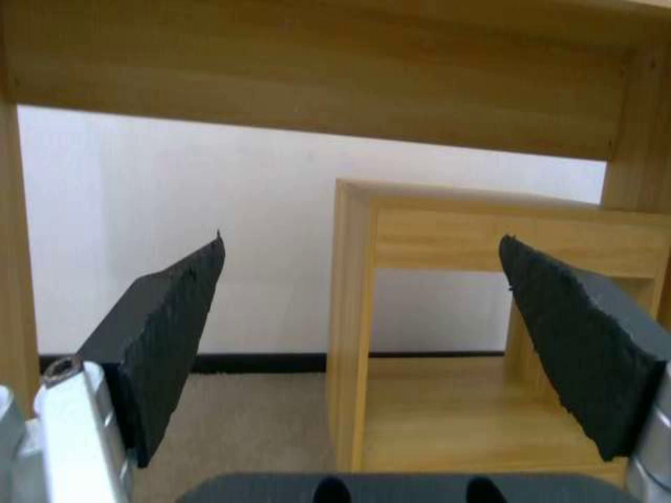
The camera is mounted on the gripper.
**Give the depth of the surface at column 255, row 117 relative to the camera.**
About 644 millimetres.

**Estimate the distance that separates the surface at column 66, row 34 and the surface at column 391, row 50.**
About 573 millimetres.

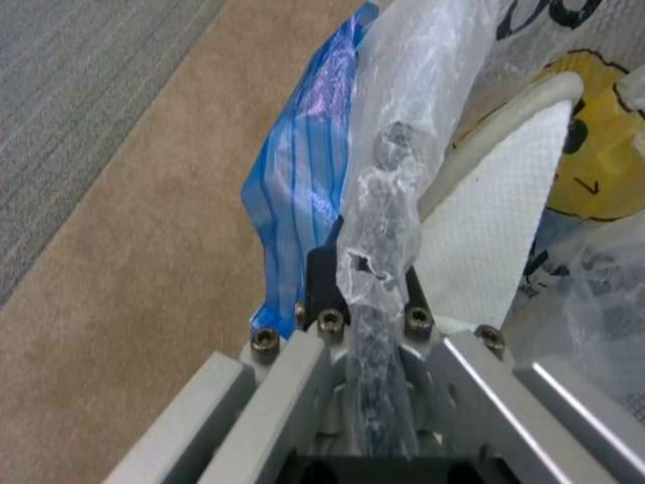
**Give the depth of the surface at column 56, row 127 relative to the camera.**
About 551 millimetres.

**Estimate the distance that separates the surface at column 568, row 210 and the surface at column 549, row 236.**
About 15 millimetres.

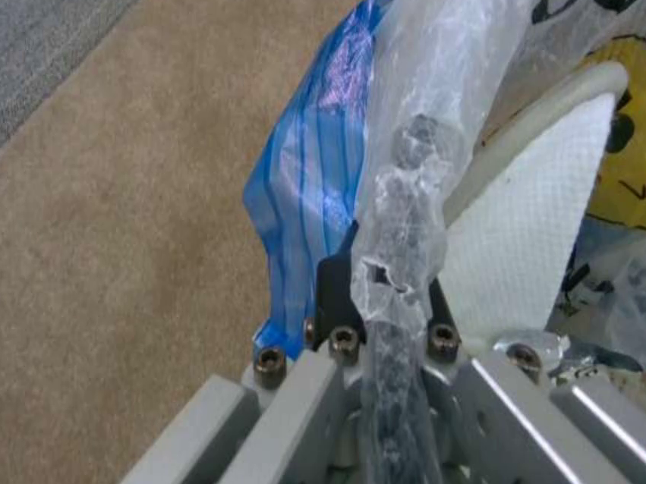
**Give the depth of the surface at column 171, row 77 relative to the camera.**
About 549 millimetres.

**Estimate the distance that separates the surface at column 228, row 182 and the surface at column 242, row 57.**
About 192 millimetres.

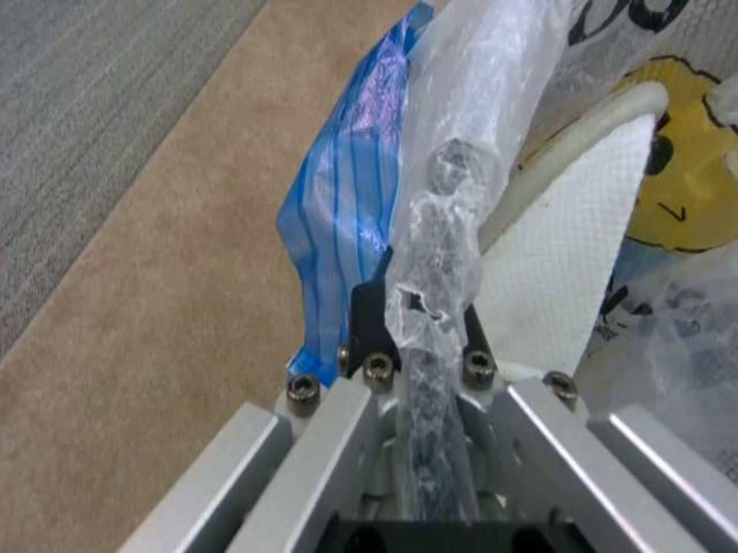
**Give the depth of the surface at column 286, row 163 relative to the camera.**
About 592 millimetres.

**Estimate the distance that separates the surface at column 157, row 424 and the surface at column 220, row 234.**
About 202 millimetres.

